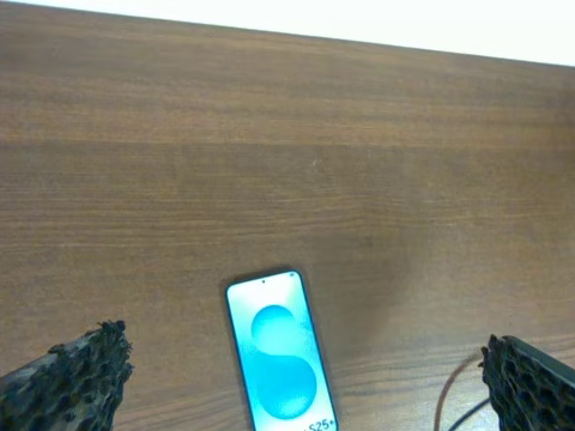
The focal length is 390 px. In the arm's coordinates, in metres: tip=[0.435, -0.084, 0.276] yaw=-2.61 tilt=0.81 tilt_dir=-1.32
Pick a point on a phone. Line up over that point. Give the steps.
Phone: pixel (273, 331)
Spot straight below the gripper: (223, 345)
Gap right in the picture: about 0.045 m
Gap up in the picture: about 0.014 m
Picture right, in the arm's axes = (cos(yaw), sin(yaw)) = (cos(-2.61), sin(-2.61)) = (-0.862, -0.507)
Picture up, in the arm's axes = (-sin(yaw), cos(yaw)) = (0.507, -0.862)
Move = gap right * picture right + gap up * picture up = 0.045 * (-0.862, -0.507) + 0.014 * (0.507, -0.862) = (-0.032, -0.035) m
Target = tip + move = (0.435, -0.084) + (-0.032, -0.035) = (0.403, -0.119) m
Distance to move = sqrt((-0.032)^2 + (-0.035)^2) = 0.047 m
Lined up already (within 0.02 m)? 0.047 >= 0.02, so no
